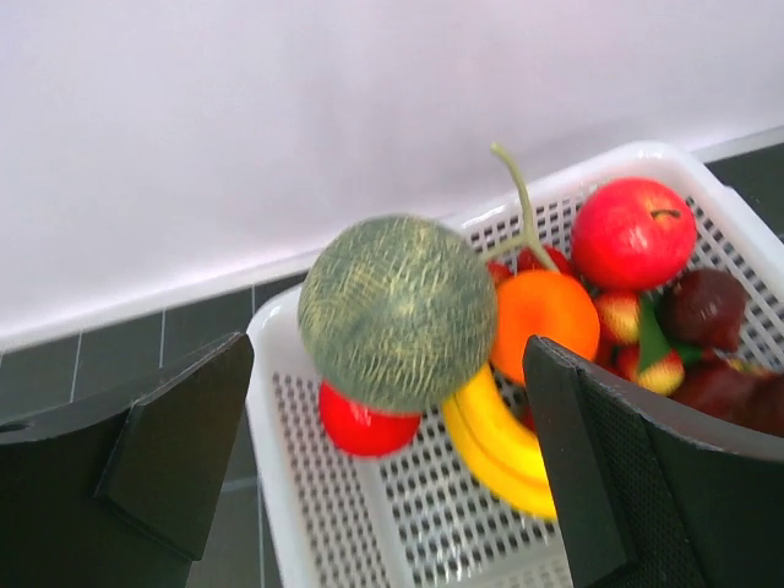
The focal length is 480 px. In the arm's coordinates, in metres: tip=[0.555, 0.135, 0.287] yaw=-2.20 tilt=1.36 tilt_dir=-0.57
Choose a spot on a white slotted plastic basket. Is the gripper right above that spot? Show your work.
White slotted plastic basket: pixel (398, 521)
Where the gripper would land: (464, 454)
Gap right in the image ≈ -0.061 m
Gap up in the image ≈ -0.039 m
Image right, in the arm's axes = (cos(yaw), sin(yaw)) = (cos(-2.20), sin(-2.20)) = (-0.589, -0.808)
Image up, in the arm's axes = (-sin(yaw), cos(yaw)) = (0.808, -0.589)
Move = gap right · image right + gap up · image up = -0.061 · (-0.589, -0.808) + (-0.039) · (0.808, -0.589) = (0.004, 0.072) m
New position = tip + move = (0.555, 0.135) + (0.004, 0.072) = (0.559, 0.207) m
Distance to move = √(0.004² + 0.072²) = 0.072 m
Lined up (within 0.02 m)? 0.072 ≥ 0.02, so no
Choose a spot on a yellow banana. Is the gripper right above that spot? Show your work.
Yellow banana: pixel (529, 496)
Where the gripper would land: (464, 454)
Gap right in the image ≈ 0.040 m
Gap up in the image ≈ -0.028 m
Image right, in the arm's axes = (cos(yaw), sin(yaw)) = (cos(-2.20), sin(-2.20)) = (-0.589, -0.808)
Image up, in the arm's axes = (-sin(yaw), cos(yaw)) = (0.808, -0.589)
Move = gap right · image right + gap up · image up = 0.040 · (-0.589, -0.808) + (-0.028) · (0.808, -0.589) = (-0.046, -0.016) m
New position = tip + move = (0.555, 0.135) + (-0.046, -0.016) = (0.509, 0.119) m
Distance to move = √((-0.046)² + (-0.016)²) = 0.049 m
Lined up (within 0.02 m)? 0.049 ≥ 0.02, so no
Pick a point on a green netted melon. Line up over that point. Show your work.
Green netted melon: pixel (398, 309)
Where the gripper would land: (464, 454)
Gap right in the image ≈ -0.013 m
Gap up in the image ≈ 0.049 m
Image right, in the arm's axes = (cos(yaw), sin(yaw)) = (cos(-2.20), sin(-2.20)) = (-0.589, -0.808)
Image up, in the arm's axes = (-sin(yaw), cos(yaw)) = (0.808, -0.589)
Move = gap right · image right + gap up · image up = -0.013 · (-0.589, -0.808) + 0.049 · (0.808, -0.589) = (0.047, -0.018) m
New position = tip + move = (0.555, 0.135) + (0.047, -0.018) = (0.602, 0.117) m
Distance to move = √(0.047² + (-0.018)²) = 0.050 m
Lined up to begin with (within 0.02 m)? 0.050 ≥ 0.02, so no
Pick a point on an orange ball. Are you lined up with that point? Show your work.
Orange ball: pixel (543, 303)
Where the gripper would land: (464, 454)
Gap right in the image ≈ 0.061 m
Gap up in the image ≈ 0.080 m
Image right, in the arm's axes = (cos(yaw), sin(yaw)) = (cos(-2.20), sin(-2.20)) = (-0.589, -0.808)
Image up, in the arm's axes = (-sin(yaw), cos(yaw)) = (0.808, -0.589)
Move = gap right · image right + gap up · image up = 0.061 · (-0.589, -0.808) + 0.080 · (0.808, -0.589) = (0.029, -0.096) m
New position = tip + move = (0.555, 0.135) + (0.029, -0.096) = (0.584, 0.039) m
Distance to move = √(0.029² + (-0.096)²) = 0.100 m
Lined up (within 0.02 m)? 0.100 ≥ 0.02, so no
